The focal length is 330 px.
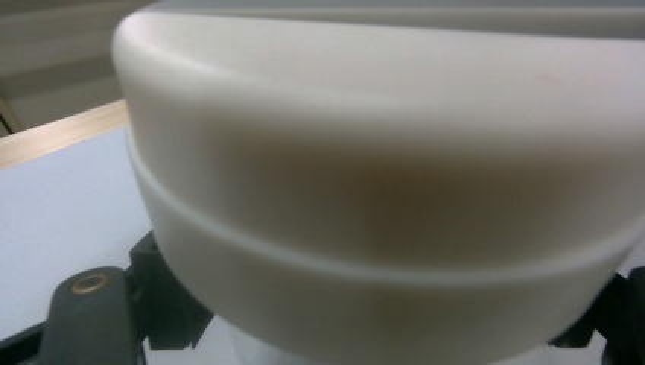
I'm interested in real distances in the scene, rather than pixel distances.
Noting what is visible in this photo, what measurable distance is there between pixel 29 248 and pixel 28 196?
0.156 ft

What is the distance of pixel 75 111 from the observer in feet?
3.975

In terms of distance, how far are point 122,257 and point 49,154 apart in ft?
0.421

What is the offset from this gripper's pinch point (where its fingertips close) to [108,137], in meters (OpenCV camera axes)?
(-0.170, -0.041, 0.132)

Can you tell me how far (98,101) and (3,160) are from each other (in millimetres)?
1203

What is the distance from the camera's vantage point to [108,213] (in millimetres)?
182

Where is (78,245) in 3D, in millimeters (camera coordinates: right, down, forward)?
(-122, 31, 164)

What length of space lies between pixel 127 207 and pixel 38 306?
6.2cm

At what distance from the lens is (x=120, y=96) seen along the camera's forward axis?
4.289ft

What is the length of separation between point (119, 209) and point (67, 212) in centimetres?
2.8

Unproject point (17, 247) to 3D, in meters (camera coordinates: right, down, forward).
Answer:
(-0.151, 0.032, 0.162)

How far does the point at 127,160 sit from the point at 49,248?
0.255 feet

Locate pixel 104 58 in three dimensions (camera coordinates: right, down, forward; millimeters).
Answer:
(-811, -462, 1216)

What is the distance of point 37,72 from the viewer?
3.550 feet

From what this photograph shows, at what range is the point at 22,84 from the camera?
106.4cm

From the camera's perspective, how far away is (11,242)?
0.165 metres

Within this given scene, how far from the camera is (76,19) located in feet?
3.648

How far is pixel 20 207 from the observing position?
0.185 meters

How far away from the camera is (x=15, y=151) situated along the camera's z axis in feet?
0.884
